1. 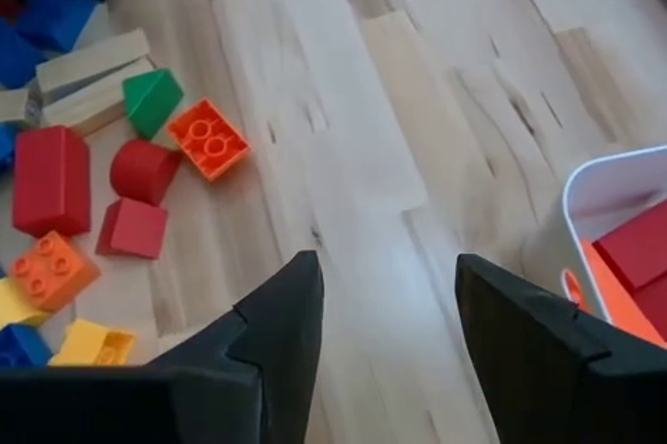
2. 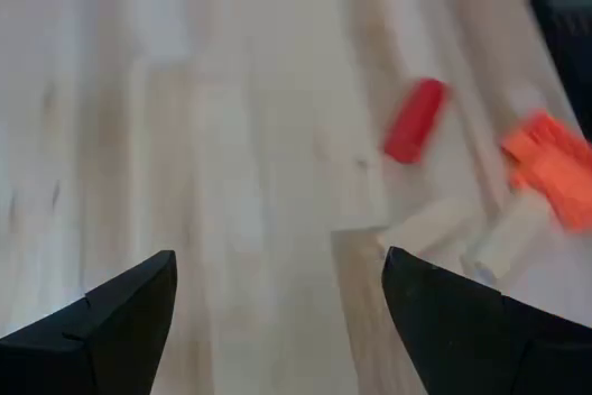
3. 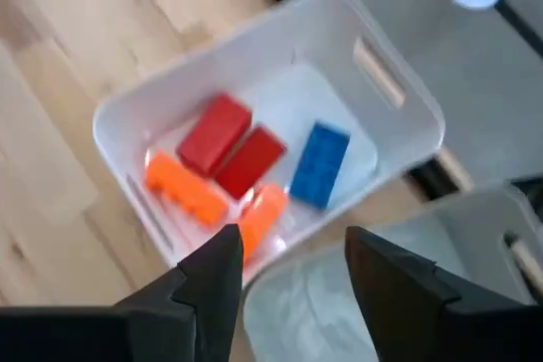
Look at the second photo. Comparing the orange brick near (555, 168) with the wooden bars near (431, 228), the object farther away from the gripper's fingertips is the orange brick.
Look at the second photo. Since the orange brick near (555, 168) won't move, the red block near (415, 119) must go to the right in the image to meet it.
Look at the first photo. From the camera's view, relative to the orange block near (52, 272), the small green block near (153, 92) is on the right.
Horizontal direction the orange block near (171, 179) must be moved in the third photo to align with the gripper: right.
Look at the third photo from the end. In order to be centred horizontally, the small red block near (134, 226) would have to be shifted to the right.
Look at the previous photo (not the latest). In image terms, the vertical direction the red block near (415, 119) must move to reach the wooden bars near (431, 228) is down.
